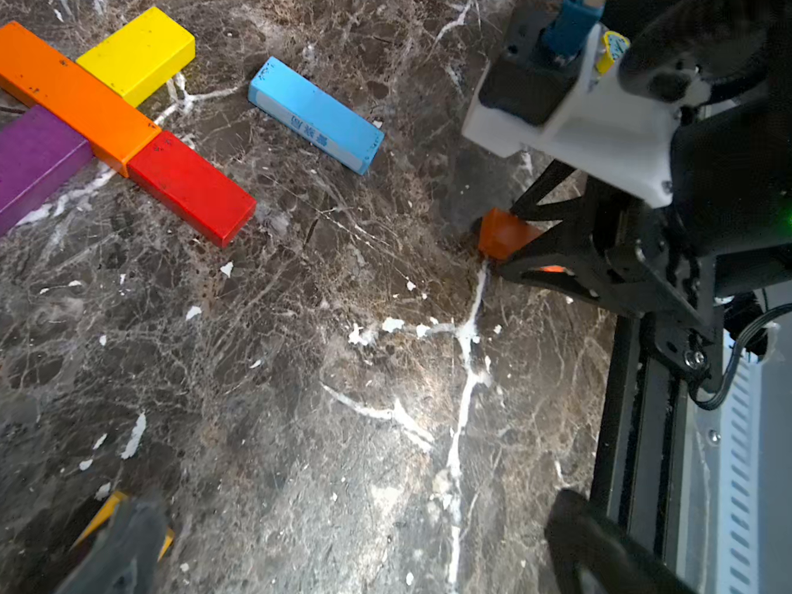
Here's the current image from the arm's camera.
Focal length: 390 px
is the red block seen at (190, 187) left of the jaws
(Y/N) Y.
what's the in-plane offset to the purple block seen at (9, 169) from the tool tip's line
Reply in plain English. 15.5cm left and 5.1cm up in the end effector's frame.
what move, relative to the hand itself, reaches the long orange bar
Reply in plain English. Go 14.4cm left, 8.0cm up and 15.7cm forward.
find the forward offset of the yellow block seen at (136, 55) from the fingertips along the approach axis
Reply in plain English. Approximately 18.8cm.
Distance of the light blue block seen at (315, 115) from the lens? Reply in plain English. Maybe 24.8cm.
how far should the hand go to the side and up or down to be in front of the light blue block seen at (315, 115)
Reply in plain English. About 2.0cm left and 6.5cm up.
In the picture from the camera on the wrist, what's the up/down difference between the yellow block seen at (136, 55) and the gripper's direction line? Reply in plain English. Shift 9.6cm up to line up.
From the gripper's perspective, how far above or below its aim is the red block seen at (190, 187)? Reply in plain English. About 3.7cm up.
